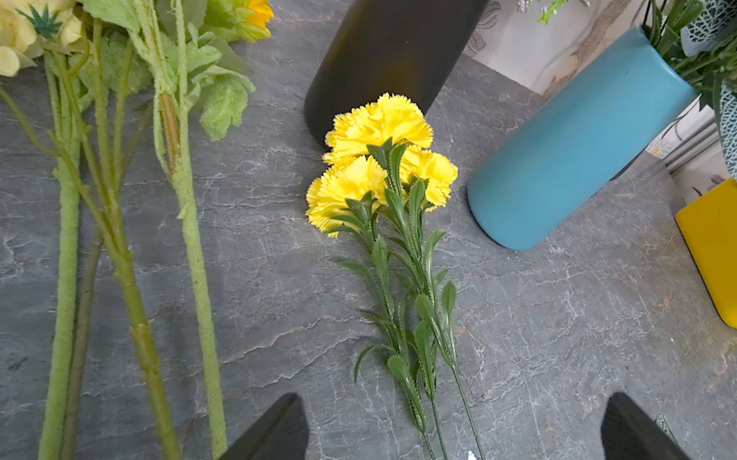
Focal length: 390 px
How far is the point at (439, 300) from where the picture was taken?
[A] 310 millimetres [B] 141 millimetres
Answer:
A
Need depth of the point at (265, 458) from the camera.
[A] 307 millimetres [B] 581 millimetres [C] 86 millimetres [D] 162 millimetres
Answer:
C
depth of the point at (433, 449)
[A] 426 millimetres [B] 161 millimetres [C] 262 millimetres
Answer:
C
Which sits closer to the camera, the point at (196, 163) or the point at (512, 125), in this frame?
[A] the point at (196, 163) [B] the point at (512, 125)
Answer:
A
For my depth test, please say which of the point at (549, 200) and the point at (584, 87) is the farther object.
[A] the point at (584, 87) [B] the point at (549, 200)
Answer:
B
